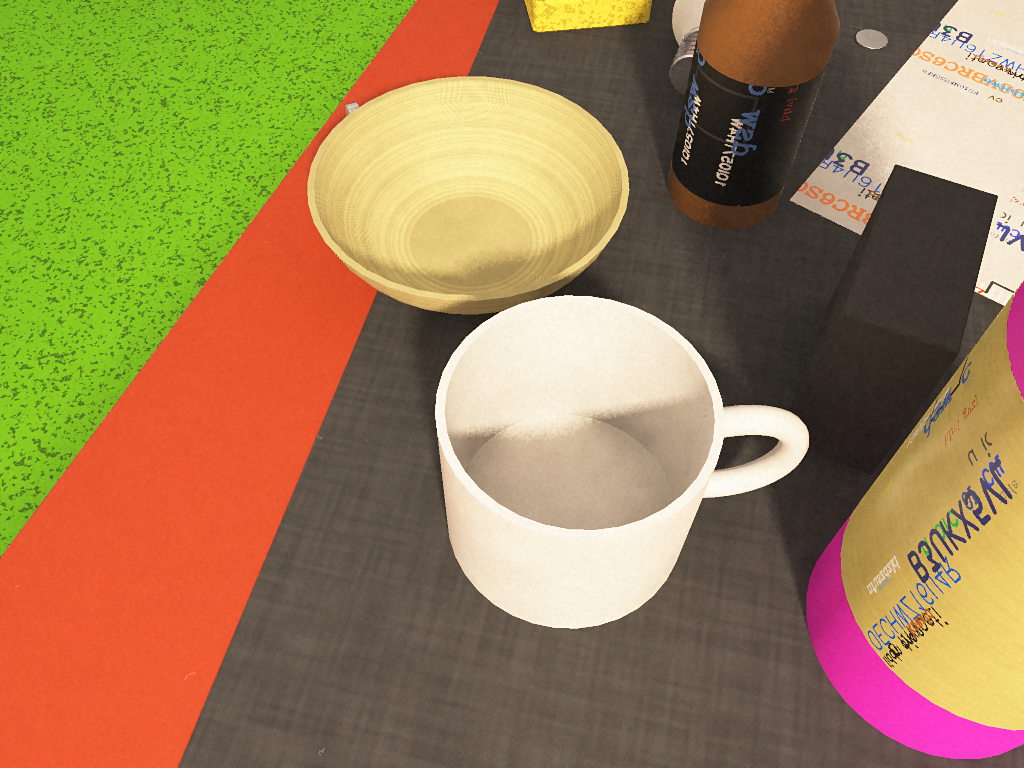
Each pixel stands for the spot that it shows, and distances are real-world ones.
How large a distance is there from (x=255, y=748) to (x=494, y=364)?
151 millimetres

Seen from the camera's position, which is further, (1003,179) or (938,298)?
(1003,179)

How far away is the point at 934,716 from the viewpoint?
0.269 metres

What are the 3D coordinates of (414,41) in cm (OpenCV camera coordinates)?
(-5.6, -19.8, 51.1)

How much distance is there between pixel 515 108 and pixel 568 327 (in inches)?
6.28

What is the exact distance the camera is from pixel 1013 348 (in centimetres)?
19.1

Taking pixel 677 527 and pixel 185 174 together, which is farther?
pixel 185 174

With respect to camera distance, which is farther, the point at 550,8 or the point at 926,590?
the point at 550,8

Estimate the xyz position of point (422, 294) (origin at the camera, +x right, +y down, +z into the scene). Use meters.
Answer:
(-0.035, -0.035, 0.346)

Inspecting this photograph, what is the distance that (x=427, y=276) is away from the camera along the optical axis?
40.3 centimetres

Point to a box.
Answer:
[894,317]

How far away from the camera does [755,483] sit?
12.62 inches

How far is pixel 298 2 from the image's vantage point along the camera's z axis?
84.31 inches

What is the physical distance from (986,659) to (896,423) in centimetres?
10.8

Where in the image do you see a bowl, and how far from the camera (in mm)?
(468, 193), 433 mm

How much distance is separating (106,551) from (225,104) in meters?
1.791

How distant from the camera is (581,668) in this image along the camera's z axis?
12.12 inches

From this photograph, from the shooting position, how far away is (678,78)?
457mm

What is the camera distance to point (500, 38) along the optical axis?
51.1 cm
